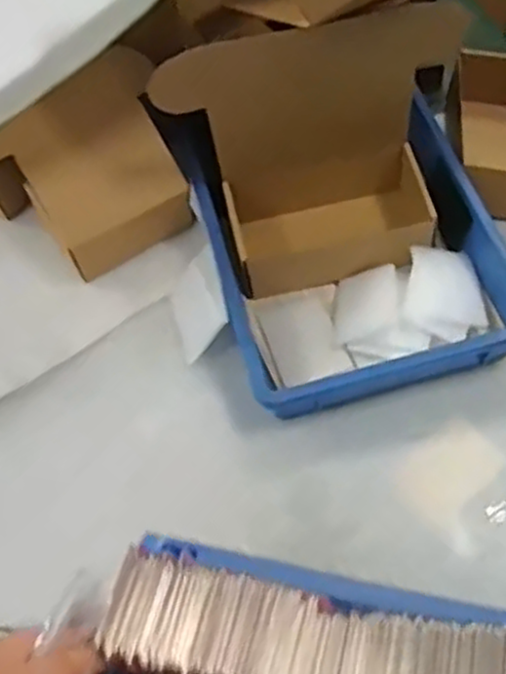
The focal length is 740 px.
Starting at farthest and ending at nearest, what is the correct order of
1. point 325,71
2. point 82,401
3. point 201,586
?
point 82,401
point 325,71
point 201,586

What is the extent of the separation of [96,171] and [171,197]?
71 mm

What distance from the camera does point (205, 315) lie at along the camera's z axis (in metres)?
0.651

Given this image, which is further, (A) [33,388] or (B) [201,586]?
(A) [33,388]

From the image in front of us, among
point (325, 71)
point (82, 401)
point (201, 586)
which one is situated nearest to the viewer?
point (201, 586)

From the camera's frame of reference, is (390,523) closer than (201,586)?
No

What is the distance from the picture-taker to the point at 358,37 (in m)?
0.555

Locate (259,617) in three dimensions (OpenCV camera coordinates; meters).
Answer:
(0.004, 0.147, 0.392)

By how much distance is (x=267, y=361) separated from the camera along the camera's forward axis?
65.0 centimetres

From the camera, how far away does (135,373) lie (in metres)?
0.657

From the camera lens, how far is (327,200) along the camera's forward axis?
72.8 cm

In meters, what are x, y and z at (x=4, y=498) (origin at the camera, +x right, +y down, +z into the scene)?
(-0.199, 0.129, 0.614)

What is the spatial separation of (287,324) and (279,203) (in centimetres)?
12.9

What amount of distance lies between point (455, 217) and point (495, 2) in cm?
97.5

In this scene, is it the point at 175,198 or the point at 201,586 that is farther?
the point at 175,198

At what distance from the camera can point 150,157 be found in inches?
26.80

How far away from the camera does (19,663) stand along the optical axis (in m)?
0.391

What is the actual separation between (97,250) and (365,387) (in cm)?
28.3

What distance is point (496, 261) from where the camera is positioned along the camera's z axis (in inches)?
24.68

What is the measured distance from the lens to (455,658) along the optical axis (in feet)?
1.210

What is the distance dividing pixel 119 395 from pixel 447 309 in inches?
11.64

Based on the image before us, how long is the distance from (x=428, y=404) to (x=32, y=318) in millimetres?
366

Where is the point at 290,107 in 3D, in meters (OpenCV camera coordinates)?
(0.031, -0.194, 0.617)
